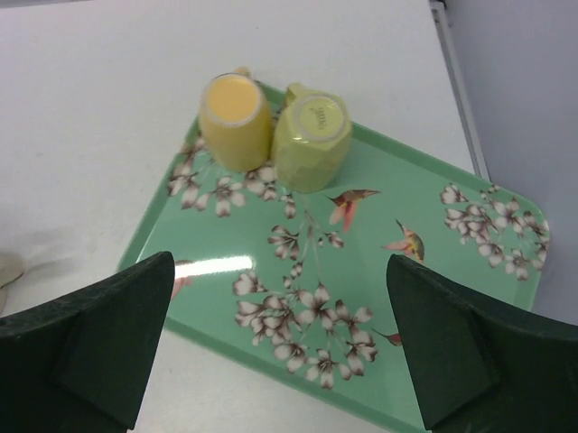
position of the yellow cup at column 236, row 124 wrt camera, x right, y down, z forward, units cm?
(-4.7, -8.5, 33.1)
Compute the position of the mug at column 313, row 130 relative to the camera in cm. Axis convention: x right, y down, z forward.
(2.4, -7.8, 32.5)
